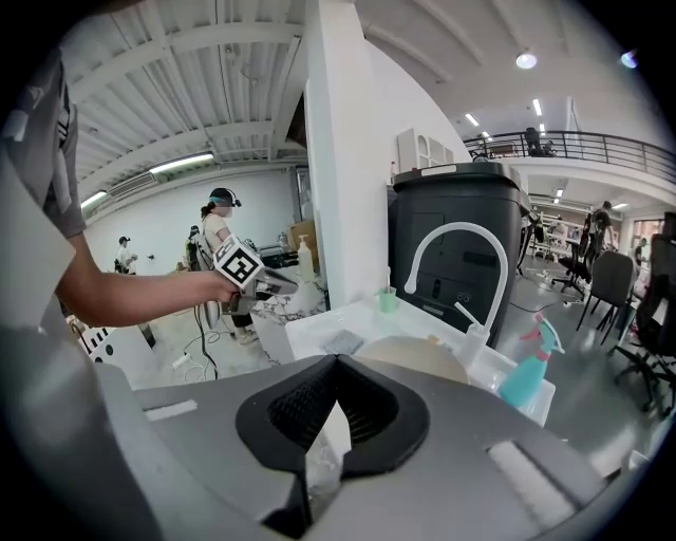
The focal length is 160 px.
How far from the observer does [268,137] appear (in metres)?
2.14

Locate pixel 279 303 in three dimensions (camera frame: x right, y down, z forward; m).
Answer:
(-0.338, 0.174, 0.884)

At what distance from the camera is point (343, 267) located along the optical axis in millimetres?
656

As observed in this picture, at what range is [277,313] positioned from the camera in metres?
0.89

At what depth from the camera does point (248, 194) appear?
314.2cm

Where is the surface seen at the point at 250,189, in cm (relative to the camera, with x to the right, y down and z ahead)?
(-198.2, -192.3, 312.4)

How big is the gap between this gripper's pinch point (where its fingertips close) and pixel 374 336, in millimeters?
449

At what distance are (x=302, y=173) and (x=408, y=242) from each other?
2115 millimetres

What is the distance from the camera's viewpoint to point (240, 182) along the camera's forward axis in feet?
9.82

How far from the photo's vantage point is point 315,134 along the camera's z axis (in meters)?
0.59

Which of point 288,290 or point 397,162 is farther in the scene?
point 397,162

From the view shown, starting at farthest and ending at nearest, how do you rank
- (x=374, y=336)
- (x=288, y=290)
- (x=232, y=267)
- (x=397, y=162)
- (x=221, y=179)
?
(x=221, y=179)
(x=397, y=162)
(x=374, y=336)
(x=288, y=290)
(x=232, y=267)

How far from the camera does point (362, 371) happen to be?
82 millimetres

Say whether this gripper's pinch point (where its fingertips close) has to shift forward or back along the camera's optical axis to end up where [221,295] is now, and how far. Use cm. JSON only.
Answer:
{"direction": "forward", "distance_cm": 18.1}

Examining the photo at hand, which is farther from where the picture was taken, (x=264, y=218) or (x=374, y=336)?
(x=264, y=218)

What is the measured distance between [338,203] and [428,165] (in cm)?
184.8

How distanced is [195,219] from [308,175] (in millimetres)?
2891

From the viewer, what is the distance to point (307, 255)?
0.97 meters

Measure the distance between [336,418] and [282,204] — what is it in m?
3.96

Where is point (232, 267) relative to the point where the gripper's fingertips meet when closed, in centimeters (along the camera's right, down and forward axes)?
(-19.1, -6.4, 16.3)

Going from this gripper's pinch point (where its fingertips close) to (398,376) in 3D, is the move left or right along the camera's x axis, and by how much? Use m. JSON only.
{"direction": "right", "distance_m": 0.039}

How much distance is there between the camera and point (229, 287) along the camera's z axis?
292mm

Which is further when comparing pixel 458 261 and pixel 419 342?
pixel 458 261

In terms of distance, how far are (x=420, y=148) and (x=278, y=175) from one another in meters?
3.08

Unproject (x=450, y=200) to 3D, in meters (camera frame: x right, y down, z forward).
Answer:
(0.419, -0.274, 0.489)

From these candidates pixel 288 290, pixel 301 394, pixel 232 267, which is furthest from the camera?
pixel 288 290

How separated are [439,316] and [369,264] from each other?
0.40m
